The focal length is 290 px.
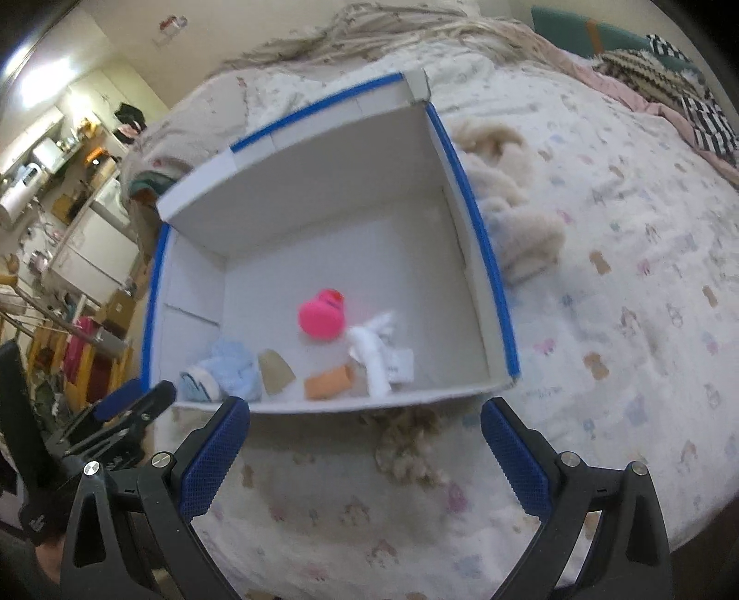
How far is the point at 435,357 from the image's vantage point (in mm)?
252

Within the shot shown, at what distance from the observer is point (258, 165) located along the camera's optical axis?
0.238 m

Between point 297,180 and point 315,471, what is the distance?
295 mm

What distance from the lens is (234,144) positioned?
42.0cm

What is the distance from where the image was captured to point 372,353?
0.756 feet

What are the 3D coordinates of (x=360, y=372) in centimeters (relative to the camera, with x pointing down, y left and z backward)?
(4.9, 0.7, -26.2)

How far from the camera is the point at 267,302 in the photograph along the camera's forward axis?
337 mm

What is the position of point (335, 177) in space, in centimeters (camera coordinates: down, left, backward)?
(-15.0, 3.4, -27.1)

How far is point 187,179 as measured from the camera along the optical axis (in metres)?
0.322

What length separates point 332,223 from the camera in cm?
33.3

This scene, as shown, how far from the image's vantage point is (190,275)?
12.51 inches

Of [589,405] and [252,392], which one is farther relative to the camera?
[252,392]

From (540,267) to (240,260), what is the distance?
382 mm

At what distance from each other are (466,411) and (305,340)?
18.0 centimetres

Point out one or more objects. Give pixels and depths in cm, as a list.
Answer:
- light blue plush [221, 374]: 27.4 cm
- pink toy [321, 316]: 26.2 cm
- beige fluffy plush [512, 207]: 22.9 cm
- white plush [376, 357]: 23.0 cm
- brown curly plush [408, 445]: 22.4 cm

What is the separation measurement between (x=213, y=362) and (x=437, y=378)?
23.6 cm

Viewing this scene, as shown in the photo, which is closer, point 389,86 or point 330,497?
point 330,497
